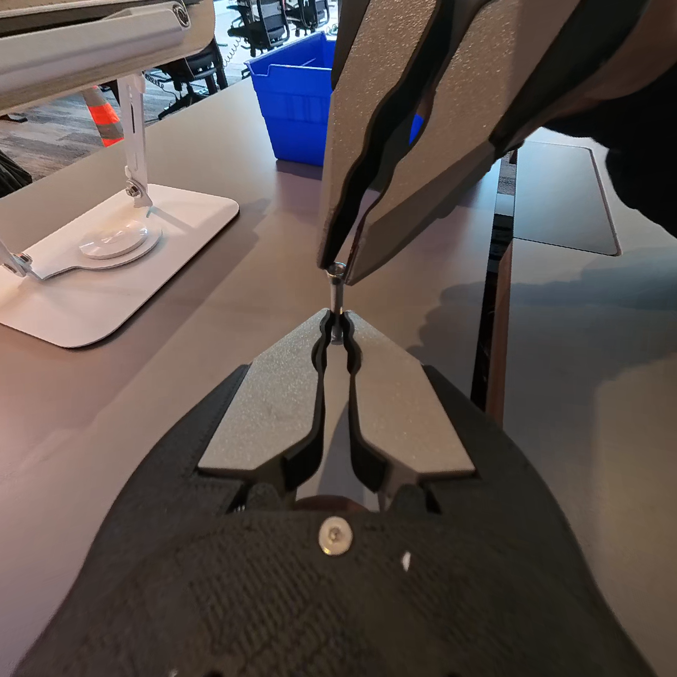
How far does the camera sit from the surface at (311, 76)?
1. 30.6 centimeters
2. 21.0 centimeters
1. 30.6 centimeters
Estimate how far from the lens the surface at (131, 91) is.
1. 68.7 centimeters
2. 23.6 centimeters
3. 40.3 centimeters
2. 23.6 centimeters
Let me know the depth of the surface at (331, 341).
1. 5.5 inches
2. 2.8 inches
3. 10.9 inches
1. 5.5 inches
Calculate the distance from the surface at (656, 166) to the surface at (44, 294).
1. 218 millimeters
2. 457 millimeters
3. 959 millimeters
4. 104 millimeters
2. 457 millimeters
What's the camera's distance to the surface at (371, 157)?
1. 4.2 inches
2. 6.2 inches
1. 4.2 inches
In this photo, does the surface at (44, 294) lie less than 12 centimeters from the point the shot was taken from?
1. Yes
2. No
2. No
